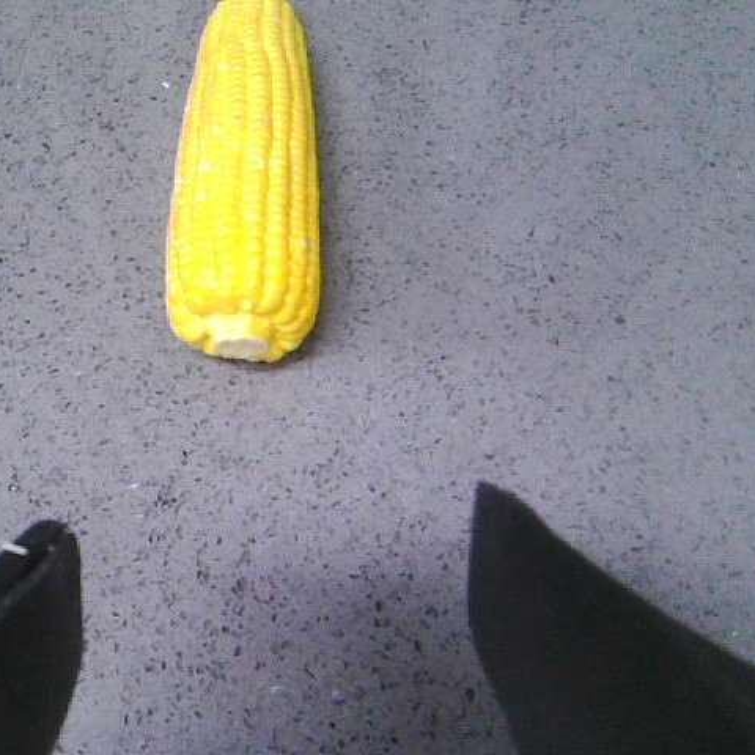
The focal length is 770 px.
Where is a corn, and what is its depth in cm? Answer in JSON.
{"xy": [243, 282], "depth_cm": 23.7}
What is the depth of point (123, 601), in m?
0.232
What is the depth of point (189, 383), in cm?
26.7
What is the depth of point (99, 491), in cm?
24.9
